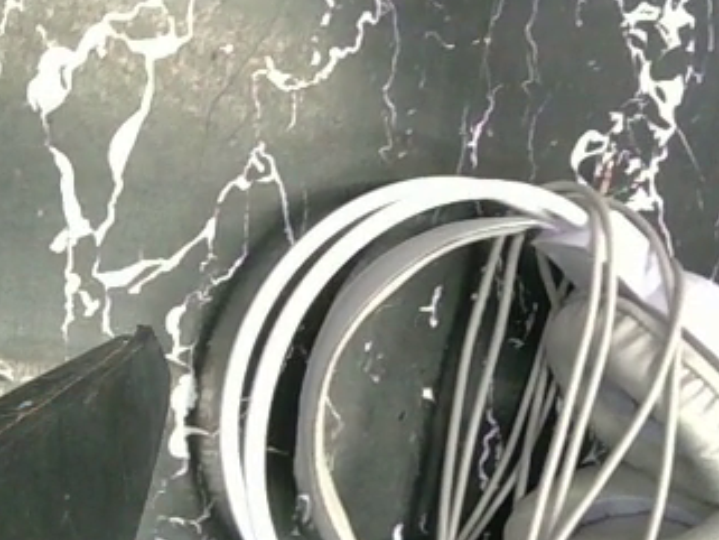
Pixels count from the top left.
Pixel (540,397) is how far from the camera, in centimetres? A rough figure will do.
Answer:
41 cm
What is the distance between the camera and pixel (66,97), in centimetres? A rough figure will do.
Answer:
31 cm
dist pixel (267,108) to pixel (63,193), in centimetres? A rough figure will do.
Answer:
7 cm
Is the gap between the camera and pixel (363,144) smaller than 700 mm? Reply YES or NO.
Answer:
YES
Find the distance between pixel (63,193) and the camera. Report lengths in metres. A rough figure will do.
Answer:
0.31 m
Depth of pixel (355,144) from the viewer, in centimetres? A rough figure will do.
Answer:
36 cm
